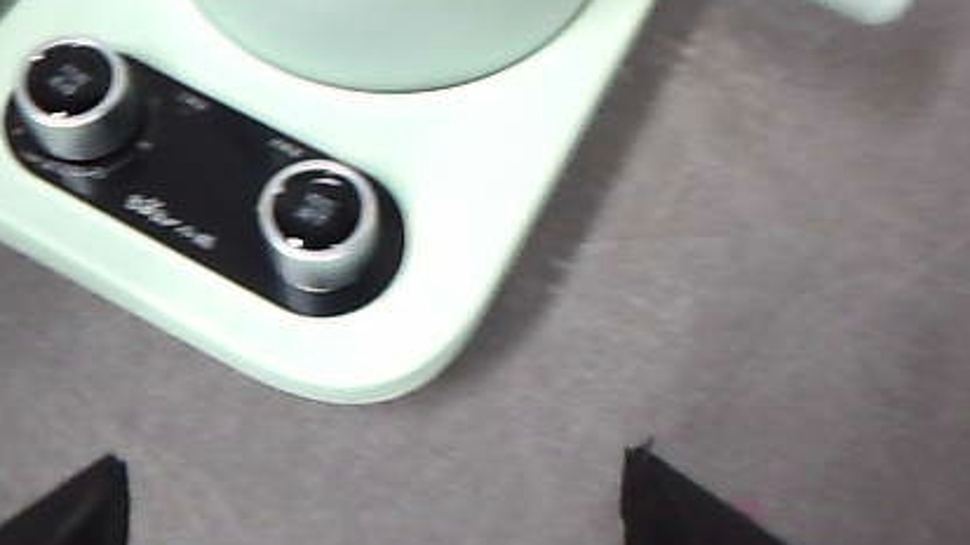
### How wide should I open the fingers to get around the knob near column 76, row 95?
Approximately 3 cm.

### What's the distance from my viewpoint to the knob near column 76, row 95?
Approximately 31 cm.

